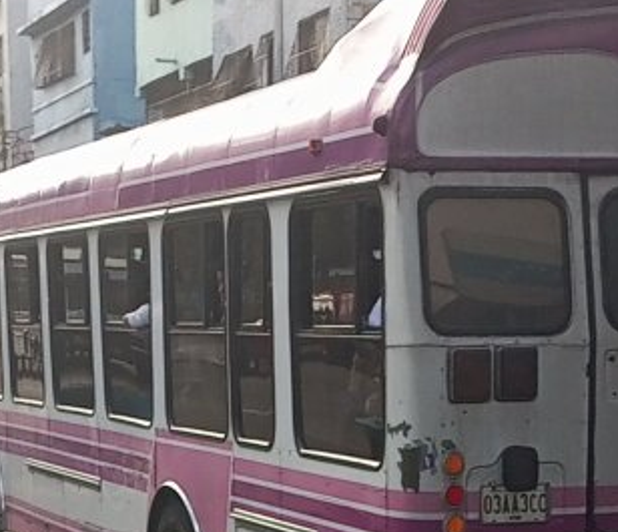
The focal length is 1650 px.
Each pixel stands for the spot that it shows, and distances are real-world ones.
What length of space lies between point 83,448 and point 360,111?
4.07 m

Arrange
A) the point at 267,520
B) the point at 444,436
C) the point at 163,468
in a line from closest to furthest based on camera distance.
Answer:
the point at 444,436
the point at 267,520
the point at 163,468

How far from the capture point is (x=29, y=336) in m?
10.7

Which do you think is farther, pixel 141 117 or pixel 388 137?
pixel 141 117

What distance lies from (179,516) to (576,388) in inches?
110

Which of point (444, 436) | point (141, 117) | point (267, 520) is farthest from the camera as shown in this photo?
point (141, 117)

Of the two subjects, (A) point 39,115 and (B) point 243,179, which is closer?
(B) point 243,179

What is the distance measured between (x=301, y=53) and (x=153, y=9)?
845 centimetres

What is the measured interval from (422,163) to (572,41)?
77 cm

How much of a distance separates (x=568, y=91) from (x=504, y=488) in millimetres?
1501

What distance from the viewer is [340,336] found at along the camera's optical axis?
6.50 m

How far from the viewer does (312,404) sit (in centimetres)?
672

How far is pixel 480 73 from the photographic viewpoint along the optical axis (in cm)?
609

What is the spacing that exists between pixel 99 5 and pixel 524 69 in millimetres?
34722

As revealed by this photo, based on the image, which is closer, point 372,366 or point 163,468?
point 372,366

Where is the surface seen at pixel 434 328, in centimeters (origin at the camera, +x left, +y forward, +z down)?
(-46, 598, 23)

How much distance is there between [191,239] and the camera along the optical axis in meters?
7.93

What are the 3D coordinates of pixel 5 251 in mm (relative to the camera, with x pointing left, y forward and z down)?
(2039, 11148, -92)

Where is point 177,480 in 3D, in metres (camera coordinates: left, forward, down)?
(0.65, 8.19, 1.07)

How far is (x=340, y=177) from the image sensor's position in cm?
640

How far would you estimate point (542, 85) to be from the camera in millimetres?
6138

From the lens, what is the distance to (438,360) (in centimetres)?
595

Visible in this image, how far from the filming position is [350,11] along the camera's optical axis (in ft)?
80.7
